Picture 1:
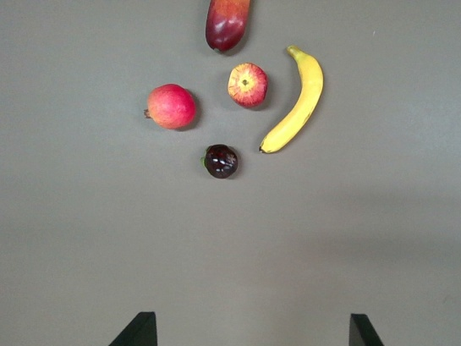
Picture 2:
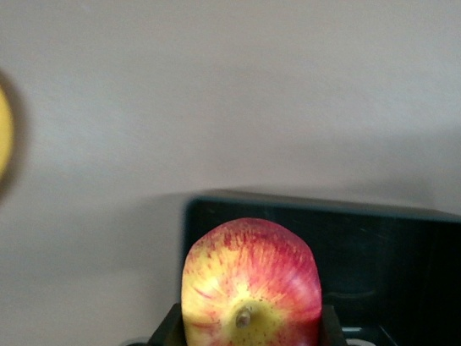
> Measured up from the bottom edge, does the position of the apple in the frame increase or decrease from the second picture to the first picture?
increase
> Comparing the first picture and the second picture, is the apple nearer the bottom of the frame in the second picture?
yes
